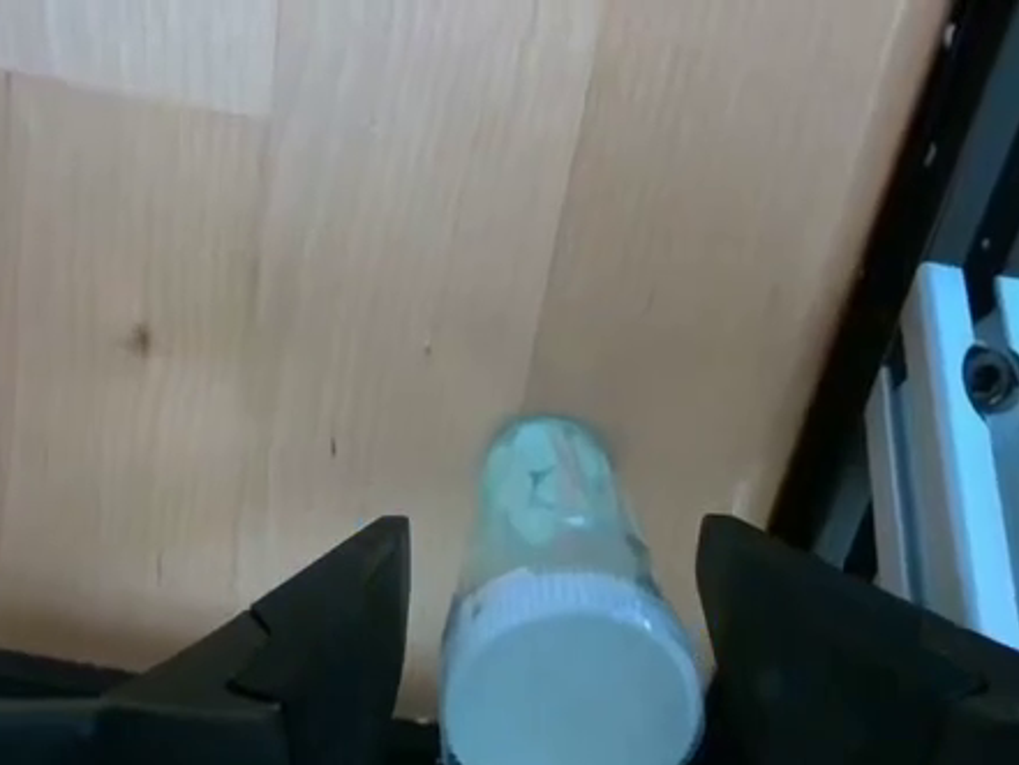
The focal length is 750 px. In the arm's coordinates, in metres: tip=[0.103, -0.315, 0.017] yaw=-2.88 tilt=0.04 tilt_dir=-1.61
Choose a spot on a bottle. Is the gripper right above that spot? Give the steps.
Bottle: pixel (558, 636)
Going straight down, the gripper lands at: (549, 553)
Gap right in the picture: about -0.004 m
Gap up in the picture: about 0.009 m (measured in the arm's xy plane; from this camera angle, the point appears below the landing spot)
Picture right, in the arm's axes = (cos(yaw), sin(yaw)) = (cos(-2.88), sin(-2.88)) = (-0.966, -0.259)
Picture up, in the arm's axes = (-sin(yaw), cos(yaw)) = (0.259, -0.966)
Move = gap right * picture right + gap up * picture up = -0.004 * (-0.966, -0.259) + 0.009 * (0.259, -0.966) = (0.006, -0.008) m
New position = tip + move = (0.103, -0.315) + (0.006, -0.008) = (0.109, -0.323) m
Distance to move = sqrt(0.006^2 + (-0.008)^2) = 0.010 m
Lined up (within 0.02 m)? 0.010 < 0.02, so yes
